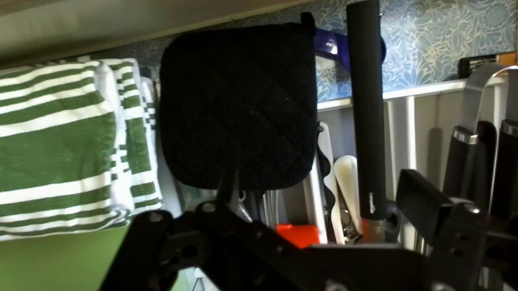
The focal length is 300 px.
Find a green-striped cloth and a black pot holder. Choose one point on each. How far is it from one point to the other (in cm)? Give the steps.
Green-striped cloth: pixel (53, 153), depth ≈ 28.5 cm
Black pot holder: pixel (239, 105), depth ≈ 29.5 cm
Offset across the image ≈ 18.4 cm
Depth offset = 29.5 - 28.5 = 1.0 cm
Total distance = √(offset across the image² + depth offset²) = √(18.4² + 1.0²) = 18.4 cm
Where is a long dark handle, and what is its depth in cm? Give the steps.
Position in the image: (366, 109)
Edges: (353, 111), (383, 109)
Size in the image = √((383 - 353)² + (111 - 109)²) = 30 px
True size ≈ 2.7 cm
Distance from the camera = focal length · true size / size in the image = 300 · 2.7 / 30 = 27.0 cm
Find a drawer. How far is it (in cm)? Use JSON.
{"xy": [425, 48], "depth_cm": 31.9}
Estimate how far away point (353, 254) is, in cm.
9.2
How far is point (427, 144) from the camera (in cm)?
34.5
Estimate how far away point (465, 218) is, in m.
0.108
